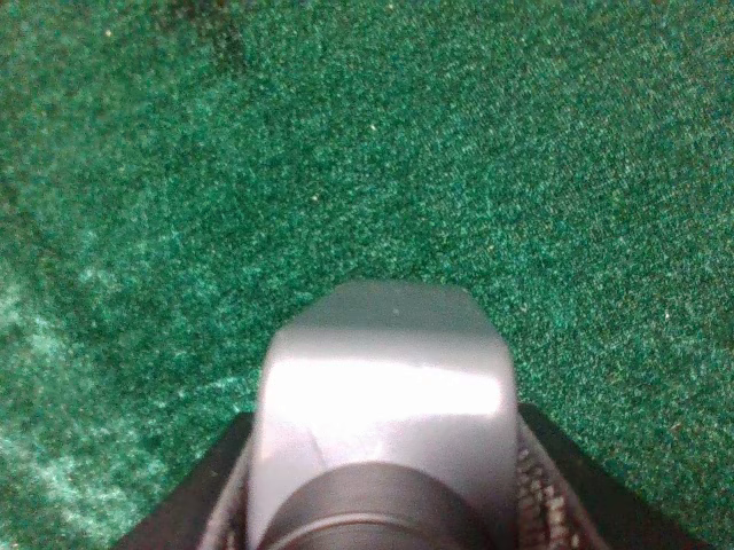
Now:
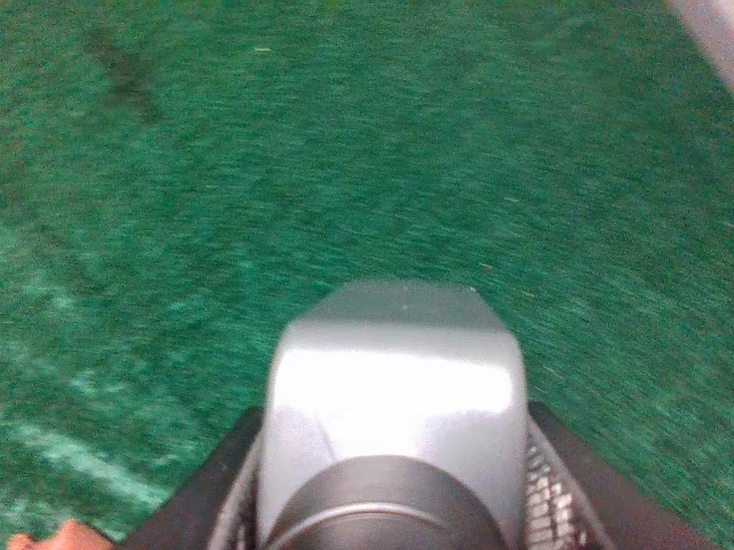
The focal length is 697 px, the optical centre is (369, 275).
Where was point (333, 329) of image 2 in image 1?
moved
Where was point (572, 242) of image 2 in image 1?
out of view
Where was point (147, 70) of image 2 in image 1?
out of view
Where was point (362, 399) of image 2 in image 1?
moved
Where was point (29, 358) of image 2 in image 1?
out of view
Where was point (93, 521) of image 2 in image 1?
out of view
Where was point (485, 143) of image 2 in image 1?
out of view
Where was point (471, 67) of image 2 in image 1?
out of view
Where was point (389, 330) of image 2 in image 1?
moved
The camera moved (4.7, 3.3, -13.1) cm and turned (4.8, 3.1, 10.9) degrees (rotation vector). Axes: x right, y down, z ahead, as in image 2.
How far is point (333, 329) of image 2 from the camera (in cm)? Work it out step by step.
Match in image 1: it moved, so can't triangulate
Depth ≈ 10.2 cm
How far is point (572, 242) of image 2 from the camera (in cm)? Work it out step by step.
Match in image 1: out of view, so can't triangulate
Depth ≈ 32.9 cm
